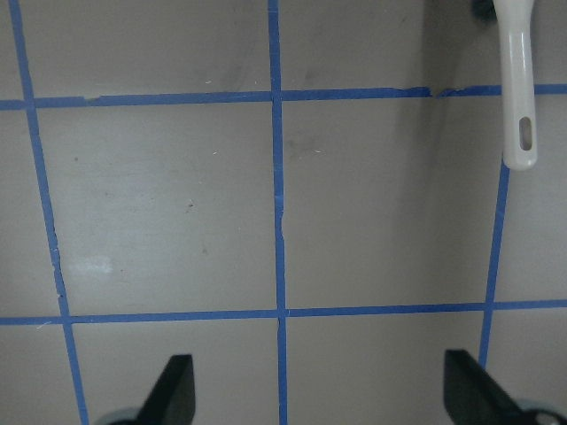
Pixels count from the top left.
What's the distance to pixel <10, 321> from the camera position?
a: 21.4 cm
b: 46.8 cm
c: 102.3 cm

b: 46.8 cm

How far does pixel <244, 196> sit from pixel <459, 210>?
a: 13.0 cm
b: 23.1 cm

b: 23.1 cm

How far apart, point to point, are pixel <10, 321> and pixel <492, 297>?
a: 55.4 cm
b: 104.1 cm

a: 55.4 cm

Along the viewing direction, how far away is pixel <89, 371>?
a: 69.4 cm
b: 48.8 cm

b: 48.8 cm

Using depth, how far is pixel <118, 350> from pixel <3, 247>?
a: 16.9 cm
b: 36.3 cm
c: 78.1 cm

a: 16.9 cm

